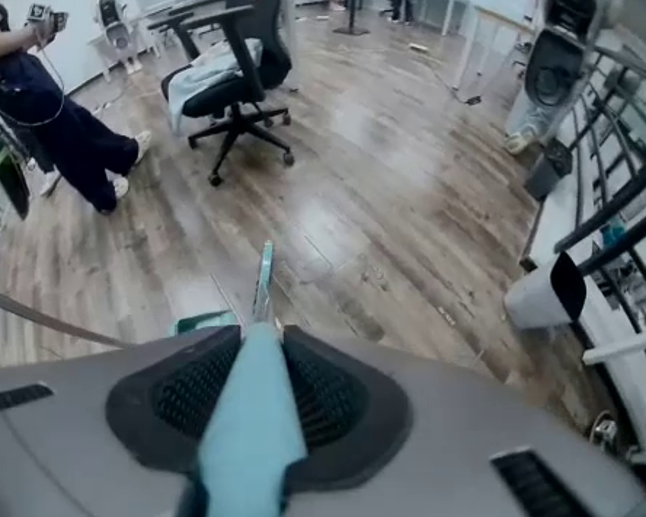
- How far back from the lens is the spot at pixel <269, 232>?
[a] 236.1 centimetres [b] 383.4 centimetres [c] 145.4 centimetres [d] 89.5 centimetres
- [d]
- quick check: the spot at pixel <152, 182> or the spot at pixel <236, 308> closer to cam?
[a] the spot at pixel <236, 308> [b] the spot at pixel <152, 182>
- [a]
- Give me the range from the camera to the spot at pixel <73, 179>.
[a] 225.0 centimetres [b] 59.5 centimetres [c] 30.6 centimetres [d] 115.7 centimetres
- [b]
- Where along the depth axis is the spot at pixel <144, 235>, counting from the camera?
[a] 82.3 centimetres [b] 157.0 centimetres
- [a]
- If I'm looking through this camera, how far away is the spot at pixel <269, 168>?
[a] 72.1 centimetres [b] 148.6 centimetres [c] 103.5 centimetres
- [c]
- How far is the spot at pixel <176, 104> from where the picture was taken?
[a] 112.4 centimetres [b] 58.0 centimetres
- [b]
